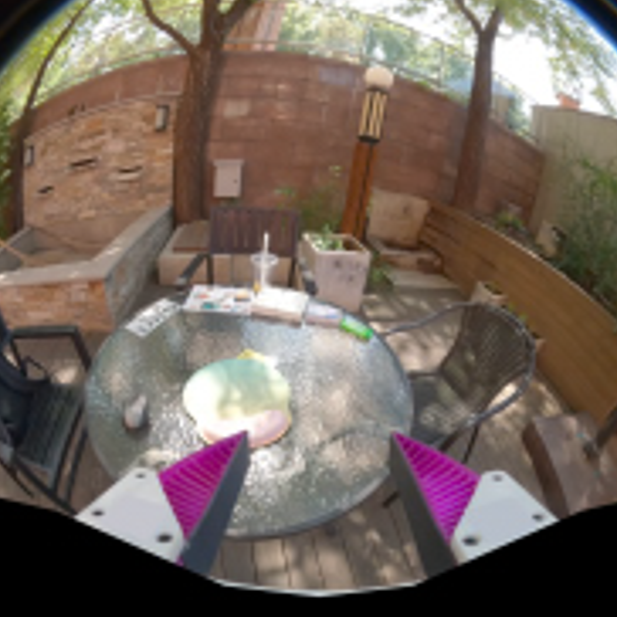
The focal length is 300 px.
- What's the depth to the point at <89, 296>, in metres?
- Roughly 1.60 metres from the viewpoint.
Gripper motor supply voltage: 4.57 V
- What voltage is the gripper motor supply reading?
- 4.57 V
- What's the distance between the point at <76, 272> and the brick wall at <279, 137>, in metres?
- That's roughly 2.70 metres.
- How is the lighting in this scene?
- Natural daylight falls through the trees, leaving dappled patches of sun and shade.
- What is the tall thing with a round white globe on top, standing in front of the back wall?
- It is a lamp post with a wooden pole.
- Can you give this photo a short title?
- Shady Patio with a Gripper
